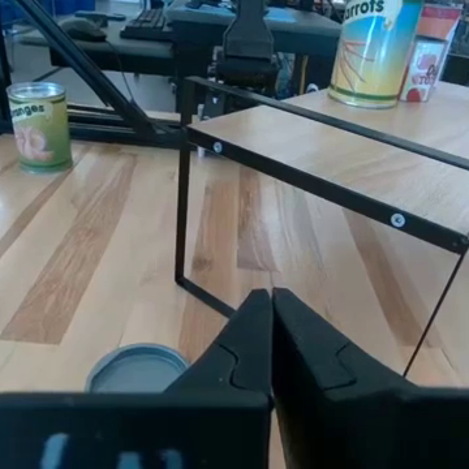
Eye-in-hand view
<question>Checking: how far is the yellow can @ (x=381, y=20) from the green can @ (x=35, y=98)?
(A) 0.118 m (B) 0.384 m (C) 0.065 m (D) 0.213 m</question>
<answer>(B) 0.384 m</answer>
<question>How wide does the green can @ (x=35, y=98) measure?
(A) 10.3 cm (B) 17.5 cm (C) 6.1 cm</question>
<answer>(C) 6.1 cm</answer>
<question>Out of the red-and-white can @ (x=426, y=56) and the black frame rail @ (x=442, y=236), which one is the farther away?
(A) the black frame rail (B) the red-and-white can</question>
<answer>(B) the red-and-white can</answer>
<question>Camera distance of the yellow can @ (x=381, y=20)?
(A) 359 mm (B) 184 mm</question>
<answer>(A) 359 mm</answer>
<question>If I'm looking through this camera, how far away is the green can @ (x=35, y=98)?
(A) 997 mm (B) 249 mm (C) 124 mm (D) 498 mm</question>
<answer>(D) 498 mm</answer>
